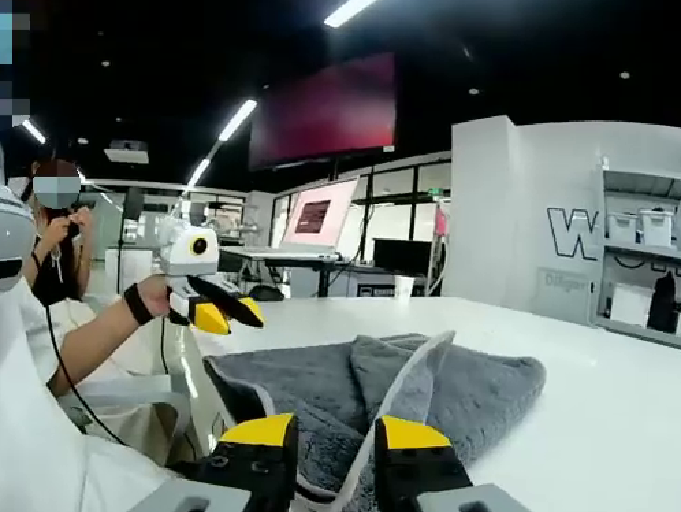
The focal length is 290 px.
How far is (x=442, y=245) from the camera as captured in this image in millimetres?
2869

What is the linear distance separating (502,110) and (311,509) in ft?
11.194

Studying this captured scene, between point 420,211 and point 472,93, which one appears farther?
point 420,211

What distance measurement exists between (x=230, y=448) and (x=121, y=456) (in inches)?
10.48

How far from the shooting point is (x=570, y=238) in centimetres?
206.1

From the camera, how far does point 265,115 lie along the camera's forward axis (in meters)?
0.997

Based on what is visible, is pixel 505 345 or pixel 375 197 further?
pixel 375 197

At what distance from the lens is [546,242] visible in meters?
2.264

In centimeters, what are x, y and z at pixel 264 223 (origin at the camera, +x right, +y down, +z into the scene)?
(-145.5, -63.7, 543.8)

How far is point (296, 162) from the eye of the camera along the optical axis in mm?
906

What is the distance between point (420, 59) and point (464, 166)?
120.3 cm

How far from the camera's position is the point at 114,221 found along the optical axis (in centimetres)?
481.5

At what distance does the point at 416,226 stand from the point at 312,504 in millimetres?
4163

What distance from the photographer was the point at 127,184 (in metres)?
5.183

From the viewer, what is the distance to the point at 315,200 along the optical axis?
3.208ft

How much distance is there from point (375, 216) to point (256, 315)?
4.557 meters

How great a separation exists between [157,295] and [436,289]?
114.48 inches

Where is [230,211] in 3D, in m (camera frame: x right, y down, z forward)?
(-2.140, -0.907, 5.348)

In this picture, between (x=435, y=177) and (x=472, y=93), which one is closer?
(x=472, y=93)

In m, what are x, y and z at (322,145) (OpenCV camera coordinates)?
(-0.053, -0.336, 0.833)

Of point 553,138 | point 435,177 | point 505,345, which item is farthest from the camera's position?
point 435,177

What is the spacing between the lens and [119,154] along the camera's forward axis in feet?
13.101

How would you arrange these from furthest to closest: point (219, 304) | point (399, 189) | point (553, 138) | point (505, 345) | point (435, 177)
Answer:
point (399, 189) > point (435, 177) > point (553, 138) > point (505, 345) > point (219, 304)
